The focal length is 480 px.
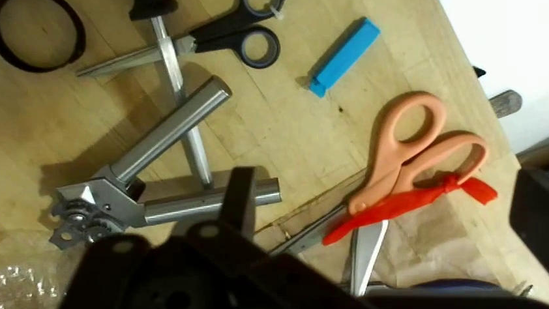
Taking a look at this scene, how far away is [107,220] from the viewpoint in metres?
0.35

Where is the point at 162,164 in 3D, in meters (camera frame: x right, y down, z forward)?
(-0.084, 0.007, 0.365)

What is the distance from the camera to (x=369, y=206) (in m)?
0.37

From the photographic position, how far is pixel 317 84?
13.02 inches

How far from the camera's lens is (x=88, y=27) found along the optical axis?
0.33m

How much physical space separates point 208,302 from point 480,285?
1.159 ft

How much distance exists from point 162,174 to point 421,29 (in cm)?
21.7

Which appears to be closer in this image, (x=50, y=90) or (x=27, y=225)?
(x=50, y=90)

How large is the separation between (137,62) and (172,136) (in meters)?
0.06

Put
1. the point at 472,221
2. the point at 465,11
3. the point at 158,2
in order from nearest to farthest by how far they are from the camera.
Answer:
the point at 158,2 < the point at 472,221 < the point at 465,11

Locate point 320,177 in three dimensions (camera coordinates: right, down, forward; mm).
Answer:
(36, 18, 370)

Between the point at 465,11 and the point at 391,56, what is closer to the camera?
the point at 391,56

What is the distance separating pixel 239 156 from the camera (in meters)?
0.36

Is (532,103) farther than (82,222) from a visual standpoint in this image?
Yes

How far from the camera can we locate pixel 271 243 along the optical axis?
1.295 feet

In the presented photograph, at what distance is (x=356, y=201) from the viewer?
36.9 centimetres

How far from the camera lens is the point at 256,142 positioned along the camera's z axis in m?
0.36

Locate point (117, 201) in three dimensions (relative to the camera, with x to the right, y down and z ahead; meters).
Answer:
(-0.111, 0.033, 0.345)

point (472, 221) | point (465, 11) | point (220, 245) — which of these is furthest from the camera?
point (465, 11)

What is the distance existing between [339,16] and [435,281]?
0.24 meters

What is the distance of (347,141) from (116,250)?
26.8cm

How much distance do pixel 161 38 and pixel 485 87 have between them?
0.40 m

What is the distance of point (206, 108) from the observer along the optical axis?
31.7 centimetres
